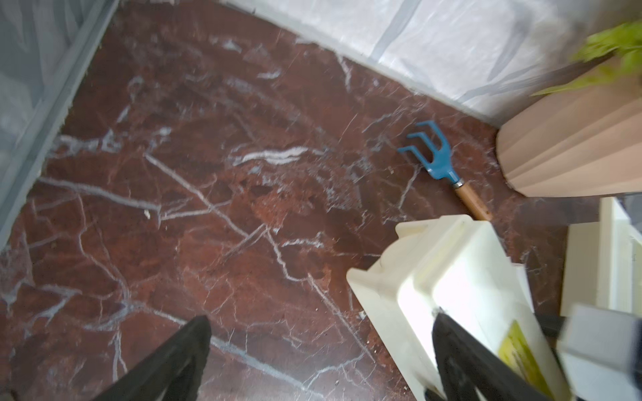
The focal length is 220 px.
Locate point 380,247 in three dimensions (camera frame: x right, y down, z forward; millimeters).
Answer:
(88, 66, 325)

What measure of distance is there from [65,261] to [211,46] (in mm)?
277

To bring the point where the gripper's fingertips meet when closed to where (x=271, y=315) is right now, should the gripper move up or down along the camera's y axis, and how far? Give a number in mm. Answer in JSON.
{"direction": "down", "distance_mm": 77}

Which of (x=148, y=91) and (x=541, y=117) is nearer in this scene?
(x=148, y=91)

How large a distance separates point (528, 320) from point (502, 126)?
420 mm

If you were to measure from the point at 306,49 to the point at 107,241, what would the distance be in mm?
340

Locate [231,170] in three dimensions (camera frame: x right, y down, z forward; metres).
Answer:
(-0.109, -0.033, 0.276)

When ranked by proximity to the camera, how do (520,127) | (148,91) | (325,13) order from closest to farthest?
(148,91) → (325,13) → (520,127)

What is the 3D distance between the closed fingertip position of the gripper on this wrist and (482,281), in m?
0.125

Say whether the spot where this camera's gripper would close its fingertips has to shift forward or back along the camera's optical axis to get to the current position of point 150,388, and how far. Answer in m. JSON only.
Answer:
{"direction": "back", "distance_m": 0.031}

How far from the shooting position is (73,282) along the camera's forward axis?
0.695 ft

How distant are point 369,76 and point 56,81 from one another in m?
0.396

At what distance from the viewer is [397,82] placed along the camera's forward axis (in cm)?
39.3

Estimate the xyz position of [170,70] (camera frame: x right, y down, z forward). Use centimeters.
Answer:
(-18.2, -14.8, 27.4)

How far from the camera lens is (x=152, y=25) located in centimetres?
27.7

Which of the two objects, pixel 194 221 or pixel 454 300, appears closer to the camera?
pixel 454 300

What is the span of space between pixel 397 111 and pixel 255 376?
40.4cm

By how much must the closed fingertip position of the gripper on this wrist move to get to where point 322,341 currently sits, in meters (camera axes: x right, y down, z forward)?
(0.004, 0.113, 0.181)

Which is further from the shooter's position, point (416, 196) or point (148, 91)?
point (416, 196)

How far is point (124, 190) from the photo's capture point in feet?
0.779

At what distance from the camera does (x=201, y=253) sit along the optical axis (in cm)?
25.0

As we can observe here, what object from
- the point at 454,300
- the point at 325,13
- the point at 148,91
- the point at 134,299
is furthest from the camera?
the point at 325,13

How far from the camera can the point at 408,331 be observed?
150 millimetres

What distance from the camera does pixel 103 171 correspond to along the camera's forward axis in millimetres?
234

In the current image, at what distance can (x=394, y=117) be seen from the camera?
376mm

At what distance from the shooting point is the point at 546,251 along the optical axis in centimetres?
44.6

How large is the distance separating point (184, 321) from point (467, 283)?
0.263 metres
